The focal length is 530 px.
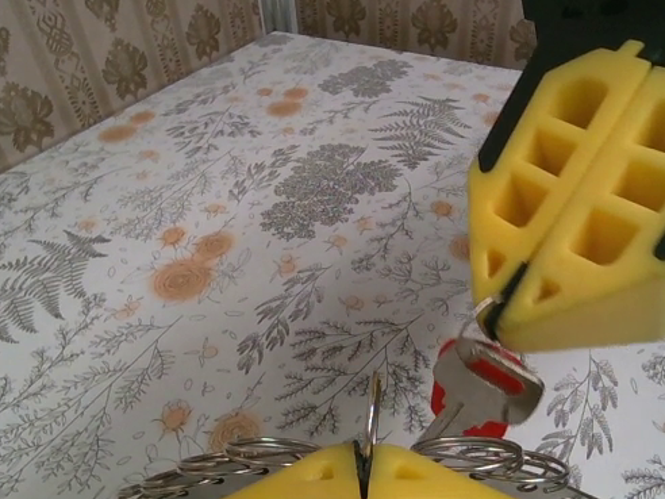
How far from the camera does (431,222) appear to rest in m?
0.424

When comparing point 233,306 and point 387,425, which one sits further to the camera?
point 233,306

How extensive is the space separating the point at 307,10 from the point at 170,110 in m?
0.338

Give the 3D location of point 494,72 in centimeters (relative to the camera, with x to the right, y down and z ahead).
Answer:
(19.8, -21.6, 64.6)

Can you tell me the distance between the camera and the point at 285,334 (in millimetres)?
342

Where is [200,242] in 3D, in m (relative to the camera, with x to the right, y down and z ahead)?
(-0.104, -0.005, 0.424)

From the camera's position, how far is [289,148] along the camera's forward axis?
533 millimetres

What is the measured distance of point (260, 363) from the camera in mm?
326

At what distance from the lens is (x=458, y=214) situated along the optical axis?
1.412 feet

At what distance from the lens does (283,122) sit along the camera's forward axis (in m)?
0.577

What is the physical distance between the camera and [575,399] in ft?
0.945

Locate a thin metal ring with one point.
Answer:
[373,414]

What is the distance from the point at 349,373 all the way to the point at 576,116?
228mm

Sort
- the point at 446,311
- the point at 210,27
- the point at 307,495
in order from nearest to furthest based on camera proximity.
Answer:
the point at 307,495 < the point at 446,311 < the point at 210,27

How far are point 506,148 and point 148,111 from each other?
57.5 cm

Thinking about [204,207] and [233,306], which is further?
[204,207]

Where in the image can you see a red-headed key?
(492, 376)

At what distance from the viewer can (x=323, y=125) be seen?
0.565 meters

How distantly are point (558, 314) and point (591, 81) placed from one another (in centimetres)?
4.9
